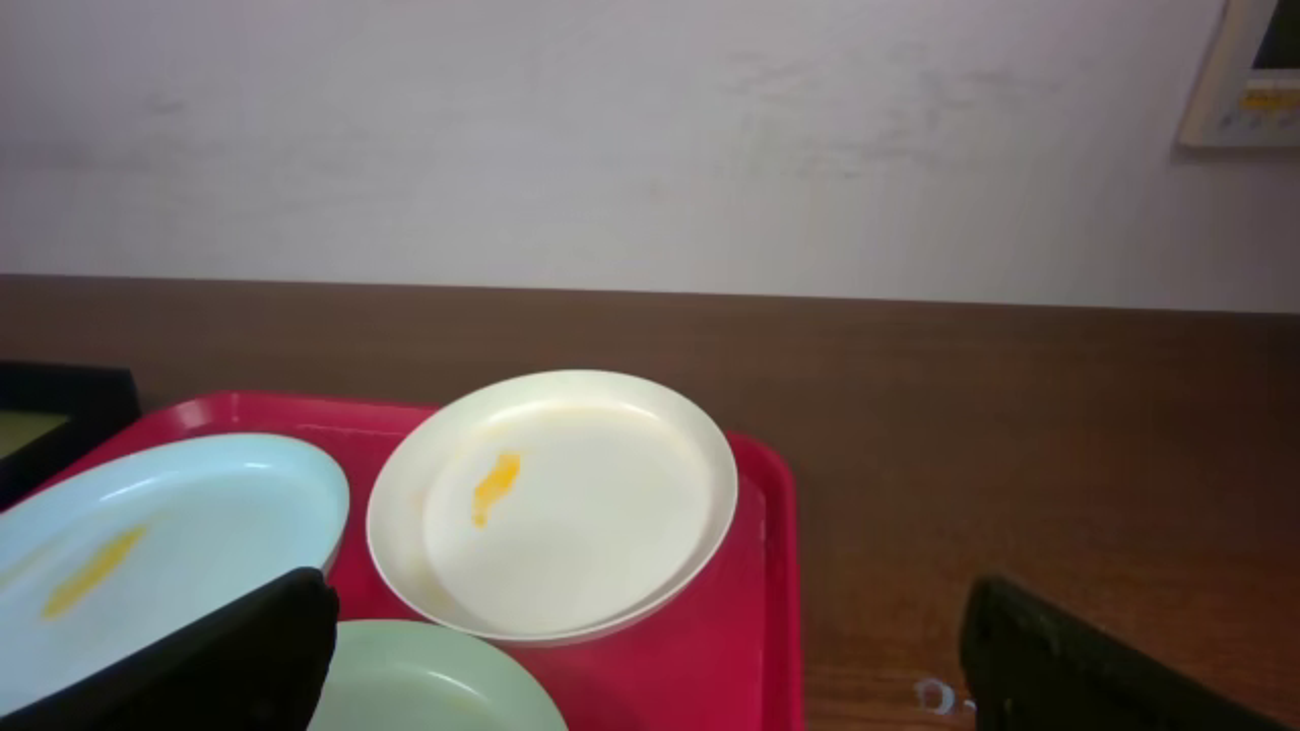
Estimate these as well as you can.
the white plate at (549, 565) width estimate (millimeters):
187
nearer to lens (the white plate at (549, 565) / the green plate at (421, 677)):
green plate
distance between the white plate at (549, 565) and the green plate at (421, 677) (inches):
3.1
